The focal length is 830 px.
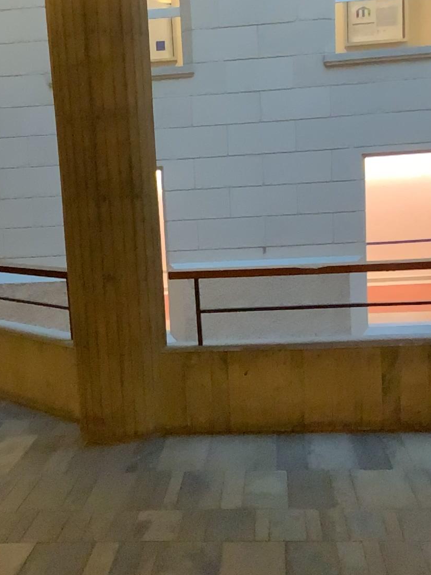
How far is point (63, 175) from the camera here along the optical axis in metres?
4.39

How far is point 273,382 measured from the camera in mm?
4665

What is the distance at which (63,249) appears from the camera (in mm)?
4540

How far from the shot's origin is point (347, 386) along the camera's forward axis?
4.64 m

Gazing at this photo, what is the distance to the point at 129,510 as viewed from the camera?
3.68 meters

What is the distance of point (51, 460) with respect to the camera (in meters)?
4.39

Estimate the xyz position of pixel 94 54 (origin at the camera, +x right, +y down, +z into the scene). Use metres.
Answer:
(-0.64, -1.22, 4.33)

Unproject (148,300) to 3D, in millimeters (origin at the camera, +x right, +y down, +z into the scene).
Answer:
(-370, 72, 4586)

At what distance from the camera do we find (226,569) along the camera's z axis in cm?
311

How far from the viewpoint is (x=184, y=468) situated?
4.20m

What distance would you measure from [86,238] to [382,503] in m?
2.05

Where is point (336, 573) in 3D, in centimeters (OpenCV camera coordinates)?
(44, 104, 305)

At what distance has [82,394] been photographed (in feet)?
15.4

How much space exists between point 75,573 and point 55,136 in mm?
2308
